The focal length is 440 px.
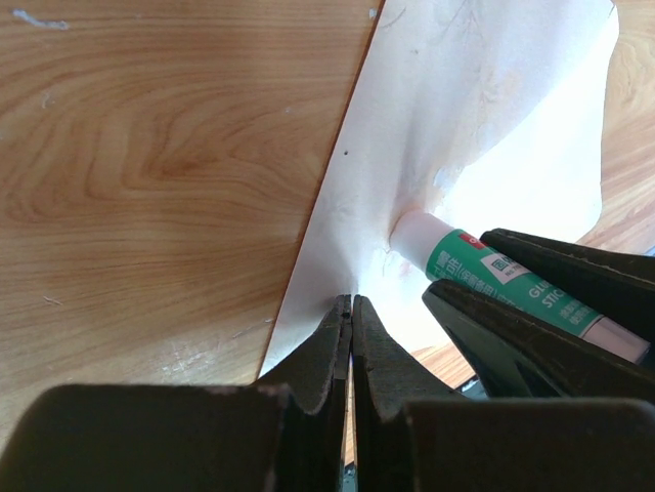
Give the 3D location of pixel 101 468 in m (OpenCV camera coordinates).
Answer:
(-0.015, 0.015, 0.031)

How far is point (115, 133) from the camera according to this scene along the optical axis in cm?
8.5

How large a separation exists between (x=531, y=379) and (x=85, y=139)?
108 mm

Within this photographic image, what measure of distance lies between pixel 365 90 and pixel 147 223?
0.063 metres

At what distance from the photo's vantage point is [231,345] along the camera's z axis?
5.13 inches

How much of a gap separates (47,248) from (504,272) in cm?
10.9

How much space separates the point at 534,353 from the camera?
0.320 ft

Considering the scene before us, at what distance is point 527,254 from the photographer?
0.408ft

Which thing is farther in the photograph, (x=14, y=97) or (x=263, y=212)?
(x=263, y=212)

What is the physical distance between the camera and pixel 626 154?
26.1 cm

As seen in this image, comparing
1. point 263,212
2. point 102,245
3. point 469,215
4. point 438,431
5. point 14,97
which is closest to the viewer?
point 438,431

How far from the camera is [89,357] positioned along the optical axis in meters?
0.104

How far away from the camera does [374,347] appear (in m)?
0.097

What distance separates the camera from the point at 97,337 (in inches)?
4.05

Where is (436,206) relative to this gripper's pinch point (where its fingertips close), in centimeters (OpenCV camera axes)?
(3.2, -3.3, 1.0)

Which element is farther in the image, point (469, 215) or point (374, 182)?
point (469, 215)

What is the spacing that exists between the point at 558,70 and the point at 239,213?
138mm

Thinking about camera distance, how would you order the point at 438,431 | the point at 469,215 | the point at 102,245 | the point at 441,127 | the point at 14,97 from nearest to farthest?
1. the point at 438,431
2. the point at 14,97
3. the point at 102,245
4. the point at 441,127
5. the point at 469,215

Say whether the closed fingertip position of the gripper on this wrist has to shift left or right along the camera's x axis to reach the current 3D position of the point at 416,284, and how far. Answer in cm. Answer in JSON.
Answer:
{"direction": "right", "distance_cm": 2.8}

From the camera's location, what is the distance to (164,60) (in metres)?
0.084

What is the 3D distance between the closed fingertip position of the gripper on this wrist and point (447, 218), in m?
0.052

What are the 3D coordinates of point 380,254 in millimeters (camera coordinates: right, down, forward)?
(18, 3, 152)

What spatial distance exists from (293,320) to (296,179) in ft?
0.158

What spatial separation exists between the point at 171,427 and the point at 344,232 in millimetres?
106

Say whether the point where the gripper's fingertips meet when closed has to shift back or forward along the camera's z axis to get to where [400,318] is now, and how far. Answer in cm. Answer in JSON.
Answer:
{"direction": "forward", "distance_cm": 3.3}

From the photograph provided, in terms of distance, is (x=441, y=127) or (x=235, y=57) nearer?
(x=235, y=57)

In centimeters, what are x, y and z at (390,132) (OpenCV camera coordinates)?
(1.8, -3.3, 12.7)
